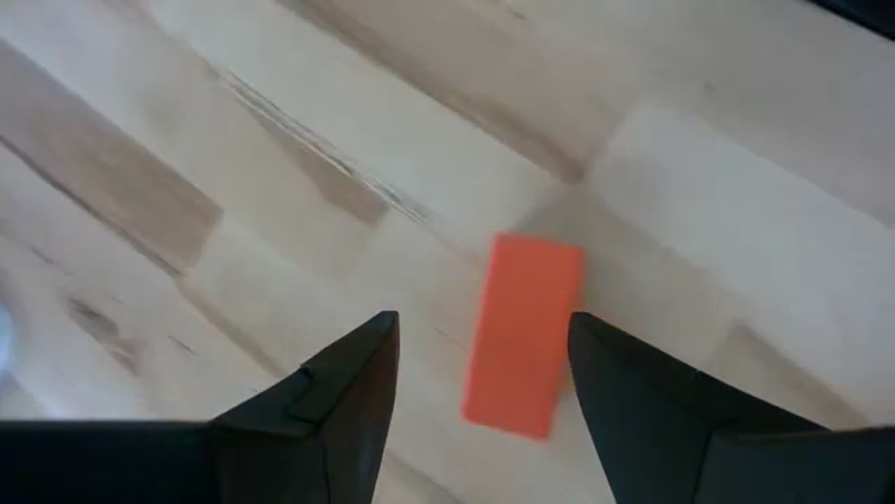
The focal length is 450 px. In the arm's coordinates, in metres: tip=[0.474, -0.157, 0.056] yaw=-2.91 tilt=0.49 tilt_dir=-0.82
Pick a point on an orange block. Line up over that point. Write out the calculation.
Orange block: at (522, 333)
Spot straight below the gripper: (510, 324)
Offset right in the image ≈ 0.003 m
Offset up in the image ≈ -0.003 m
Image right, in the arm's axes = (cos(yaw), sin(yaw)) = (cos(-2.91), sin(-2.91)) = (-0.973, -0.230)
Image up, in the arm's axes = (-sin(yaw), cos(yaw)) = (0.230, -0.973)
Move = offset right * image right + offset up * image up = 0.003 * (-0.973, -0.230) + (-0.003) * (0.230, -0.973) = (-0.004, 0.002) m
New position = tip + move = (0.474, -0.157) + (-0.004, 0.002) = (0.470, -0.155) m
Length of the move = sqrt((-0.004)^2 + 0.002^2) = 0.004 m
Lined up already (within 0.02 m)? 0.004 < 0.02, so yes
